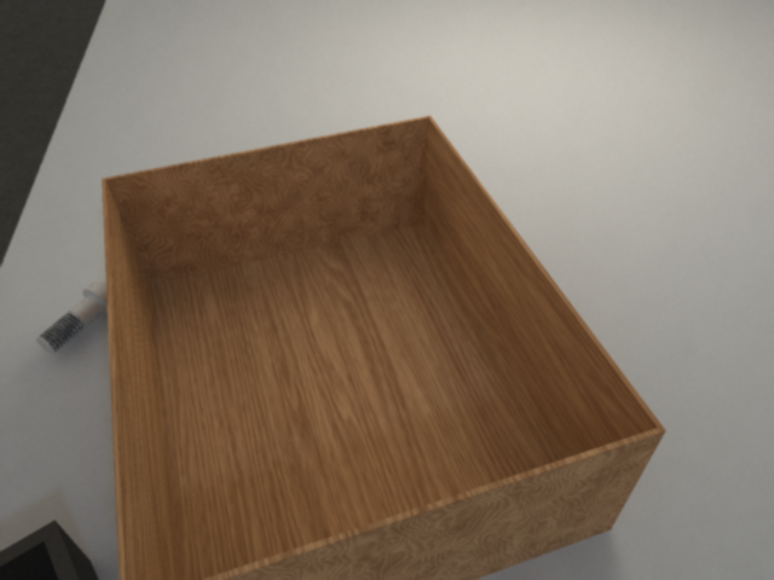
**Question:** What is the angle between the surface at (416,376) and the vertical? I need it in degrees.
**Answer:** 90

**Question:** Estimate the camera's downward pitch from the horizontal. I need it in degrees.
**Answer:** 46

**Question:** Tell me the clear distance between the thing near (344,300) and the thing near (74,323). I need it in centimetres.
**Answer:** 1.6

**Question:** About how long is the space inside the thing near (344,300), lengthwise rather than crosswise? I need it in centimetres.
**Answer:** 26.8

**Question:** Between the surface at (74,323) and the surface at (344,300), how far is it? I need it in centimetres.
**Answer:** 18.2

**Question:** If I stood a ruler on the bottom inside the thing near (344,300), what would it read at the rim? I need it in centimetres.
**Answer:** 9.6

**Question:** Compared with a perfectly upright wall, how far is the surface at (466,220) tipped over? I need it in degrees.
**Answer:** 0

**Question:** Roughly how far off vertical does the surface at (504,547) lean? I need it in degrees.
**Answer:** 0

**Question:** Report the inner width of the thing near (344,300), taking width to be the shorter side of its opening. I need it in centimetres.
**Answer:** 21.9

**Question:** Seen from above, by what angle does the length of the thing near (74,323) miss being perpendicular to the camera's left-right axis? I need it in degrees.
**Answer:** 30

